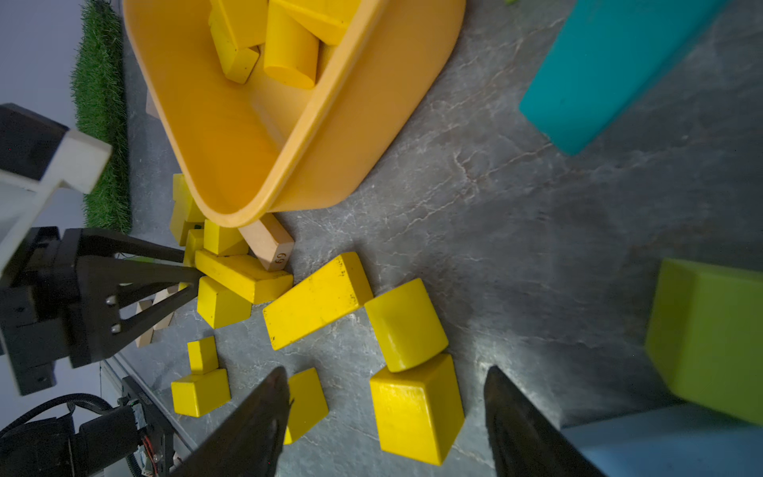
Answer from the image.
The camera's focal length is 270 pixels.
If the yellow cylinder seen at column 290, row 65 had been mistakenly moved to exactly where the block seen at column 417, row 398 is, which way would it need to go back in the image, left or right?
Left.

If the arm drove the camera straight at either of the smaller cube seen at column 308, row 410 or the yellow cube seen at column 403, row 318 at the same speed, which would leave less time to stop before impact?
The yellow cube.

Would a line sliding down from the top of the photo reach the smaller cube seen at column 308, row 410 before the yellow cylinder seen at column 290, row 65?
No.

